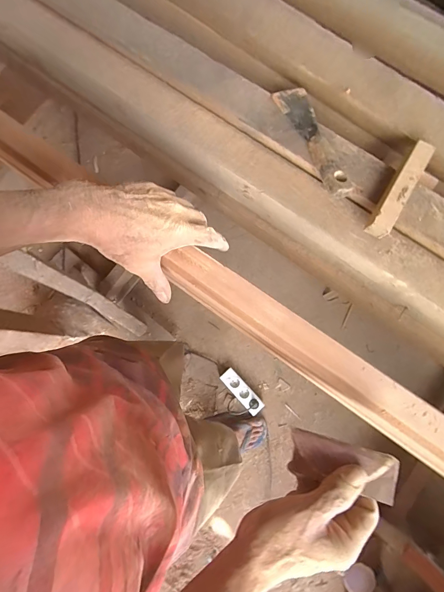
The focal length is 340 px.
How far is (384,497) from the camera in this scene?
30.2 centimetres

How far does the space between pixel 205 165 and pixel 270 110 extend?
0.106m

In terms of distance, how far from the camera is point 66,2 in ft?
1.604

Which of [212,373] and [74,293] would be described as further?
[212,373]

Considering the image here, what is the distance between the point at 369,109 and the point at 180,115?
0.791 feet

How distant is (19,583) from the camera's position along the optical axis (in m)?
0.164

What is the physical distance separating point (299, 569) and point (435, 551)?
1.357 meters

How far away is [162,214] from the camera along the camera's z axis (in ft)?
1.120

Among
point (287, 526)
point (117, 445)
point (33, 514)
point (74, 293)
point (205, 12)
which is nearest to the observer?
point (33, 514)

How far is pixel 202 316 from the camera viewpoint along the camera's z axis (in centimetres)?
136.8

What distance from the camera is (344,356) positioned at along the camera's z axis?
36.4 cm

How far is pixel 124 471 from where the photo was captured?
0.984ft

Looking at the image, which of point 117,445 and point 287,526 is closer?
point 287,526

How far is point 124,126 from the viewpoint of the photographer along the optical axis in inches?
19.83

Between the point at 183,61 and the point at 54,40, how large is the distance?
20.9 cm

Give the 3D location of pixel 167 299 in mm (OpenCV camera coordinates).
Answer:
(-66, 4, 407)

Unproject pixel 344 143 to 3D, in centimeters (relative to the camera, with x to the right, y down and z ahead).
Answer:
(15.1, -18.9, 41.6)

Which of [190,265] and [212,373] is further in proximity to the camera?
[212,373]

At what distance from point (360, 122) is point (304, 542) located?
47.7 cm

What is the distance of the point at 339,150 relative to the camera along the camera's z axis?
41.2 cm

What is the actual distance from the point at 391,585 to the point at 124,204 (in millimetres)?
1520

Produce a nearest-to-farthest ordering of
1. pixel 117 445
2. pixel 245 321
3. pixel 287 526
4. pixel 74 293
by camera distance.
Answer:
pixel 287 526
pixel 117 445
pixel 245 321
pixel 74 293

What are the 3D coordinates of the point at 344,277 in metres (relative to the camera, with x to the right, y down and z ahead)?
(0.174, -0.026, 0.479)
